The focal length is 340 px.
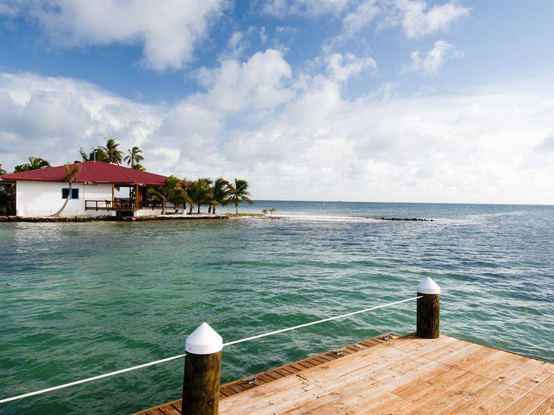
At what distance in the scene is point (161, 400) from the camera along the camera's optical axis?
464cm

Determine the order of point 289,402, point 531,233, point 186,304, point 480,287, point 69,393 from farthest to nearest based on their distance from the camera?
point 531,233 > point 480,287 > point 186,304 > point 69,393 > point 289,402

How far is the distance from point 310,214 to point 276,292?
5981 cm

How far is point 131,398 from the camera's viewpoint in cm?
466

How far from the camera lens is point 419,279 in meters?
12.7

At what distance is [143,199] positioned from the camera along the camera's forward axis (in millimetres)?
37895

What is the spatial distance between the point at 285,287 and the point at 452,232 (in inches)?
1172

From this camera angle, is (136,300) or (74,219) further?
(74,219)

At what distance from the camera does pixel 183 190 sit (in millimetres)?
36439

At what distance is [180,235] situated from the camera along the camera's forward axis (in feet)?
76.1

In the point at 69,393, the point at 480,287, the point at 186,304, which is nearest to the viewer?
the point at 69,393

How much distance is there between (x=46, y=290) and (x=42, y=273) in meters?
2.42

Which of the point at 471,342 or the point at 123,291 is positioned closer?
the point at 471,342

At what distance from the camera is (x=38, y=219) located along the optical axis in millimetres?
29047

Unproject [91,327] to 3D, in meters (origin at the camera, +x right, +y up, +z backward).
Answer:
(-3.88, -2.52, -7.00)

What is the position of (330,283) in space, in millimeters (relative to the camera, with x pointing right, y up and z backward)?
(1771, -2527, -11446)

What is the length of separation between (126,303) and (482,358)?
7.67 meters

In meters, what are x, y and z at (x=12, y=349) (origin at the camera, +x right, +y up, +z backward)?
(-4.73, -2.54, -5.95)

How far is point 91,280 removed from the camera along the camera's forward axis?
424 inches

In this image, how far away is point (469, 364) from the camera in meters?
4.50

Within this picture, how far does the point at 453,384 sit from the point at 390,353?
931 mm

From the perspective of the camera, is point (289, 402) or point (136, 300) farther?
point (136, 300)

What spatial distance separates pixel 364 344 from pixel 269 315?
10.8 feet
